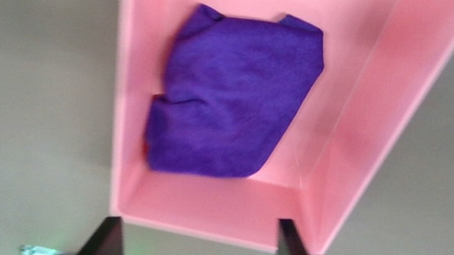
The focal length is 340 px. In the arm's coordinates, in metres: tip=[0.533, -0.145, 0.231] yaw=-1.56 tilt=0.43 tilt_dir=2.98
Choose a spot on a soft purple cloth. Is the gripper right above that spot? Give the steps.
Soft purple cloth: at (241, 75)
Where the gripper would land: (227, 60)
Offset right in the picture ≈ 0.015 m
Offset up in the picture ≈ -0.016 m
Picture right, in the arm's axes = (cos(yaw), sin(yaw)) = (cos(-1.56), sin(-1.56)) = (0.011, -1.000)
Picture up, in the arm's axes = (-sin(yaw), cos(yaw)) = (1.000, 0.011)
Move = offset right * picture right + offset up * picture up = 0.015 * (0.011, -1.000) + (-0.016) * (1.000, 0.011) = (-0.016, -0.015) m
Target = tip + move = (0.533, -0.145) + (-0.016, -0.015) = (0.517, -0.160) m
Length of the move = sqrt((-0.016)^2 + (-0.015)^2) = 0.022 m
Lined up (within 0.02 m)? 0.022 >= 0.02, so no
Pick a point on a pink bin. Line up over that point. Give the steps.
Pink bin: at (394, 7)
Where the gripper would land: (227, 60)
Offset right in the picture ≈ 0.163 m
Offset up in the picture ≈ 0.052 m
Picture right, in the arm's axes = (cos(yaw), sin(yaw)) = (cos(-1.56), sin(-1.56)) = (0.011, -1.000)
Picture up, in the arm's axes = (-sin(yaw), cos(yaw)) = (1.000, 0.011)
Move = offset right * picture right + offset up * picture up = 0.163 * (0.011, -1.000) + 0.052 * (1.000, 0.011) = (0.054, -0.162) m
Target = tip + move = (0.533, -0.145) + (0.054, -0.162) = (0.587, -0.307) m
Length of the move = sqrt(0.054^2 + (-0.162)^2) = 0.171 m
Lined up before moving (within 0.02 m)? 0.171 >= 0.02, so no
